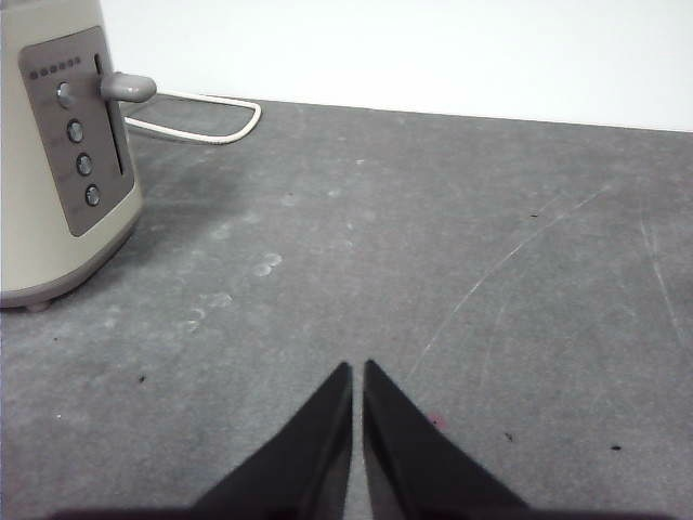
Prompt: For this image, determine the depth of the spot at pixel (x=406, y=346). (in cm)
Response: 30.2 centimetres

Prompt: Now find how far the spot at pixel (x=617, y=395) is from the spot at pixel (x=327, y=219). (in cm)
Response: 25.9 centimetres

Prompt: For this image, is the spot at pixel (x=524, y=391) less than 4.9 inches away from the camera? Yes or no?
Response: No

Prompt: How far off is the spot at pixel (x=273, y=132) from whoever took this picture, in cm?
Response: 61.1 centimetres

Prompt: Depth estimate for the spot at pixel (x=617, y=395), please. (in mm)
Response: 277 millimetres

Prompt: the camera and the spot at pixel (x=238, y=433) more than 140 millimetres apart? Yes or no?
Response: Yes

